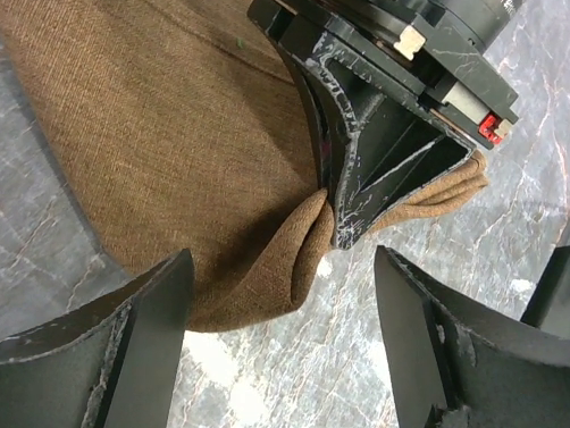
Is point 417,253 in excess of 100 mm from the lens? yes
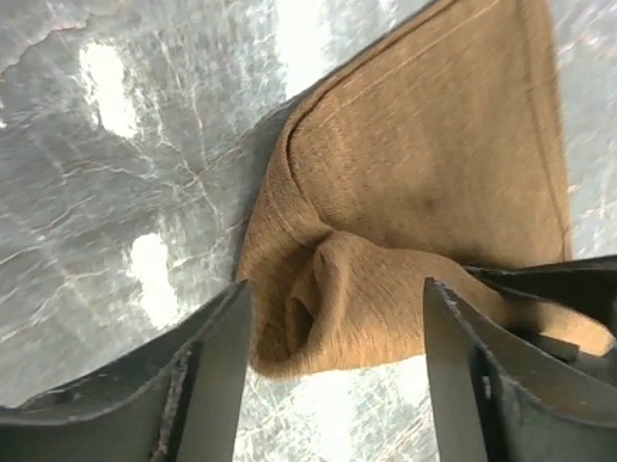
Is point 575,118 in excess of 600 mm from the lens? no
